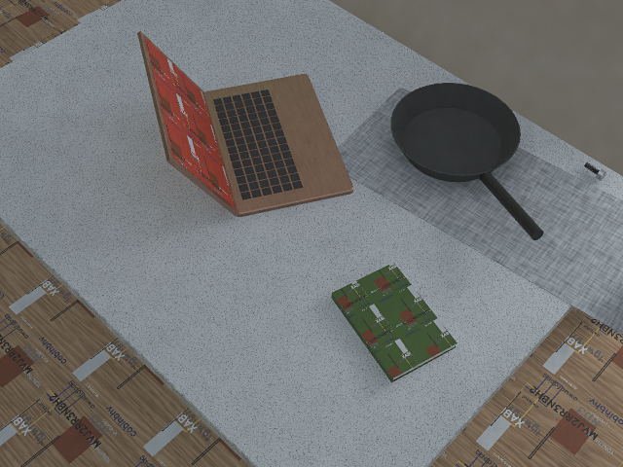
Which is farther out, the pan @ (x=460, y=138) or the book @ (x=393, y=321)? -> pan
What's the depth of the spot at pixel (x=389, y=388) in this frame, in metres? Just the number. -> 1.24
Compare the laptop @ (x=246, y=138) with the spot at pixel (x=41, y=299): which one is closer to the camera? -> laptop @ (x=246, y=138)
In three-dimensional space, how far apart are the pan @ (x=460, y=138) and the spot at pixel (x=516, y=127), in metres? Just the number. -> 0.10
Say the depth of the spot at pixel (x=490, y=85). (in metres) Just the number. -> 2.11
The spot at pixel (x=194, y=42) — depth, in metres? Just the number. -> 1.72
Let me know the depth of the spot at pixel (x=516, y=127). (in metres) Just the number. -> 1.52
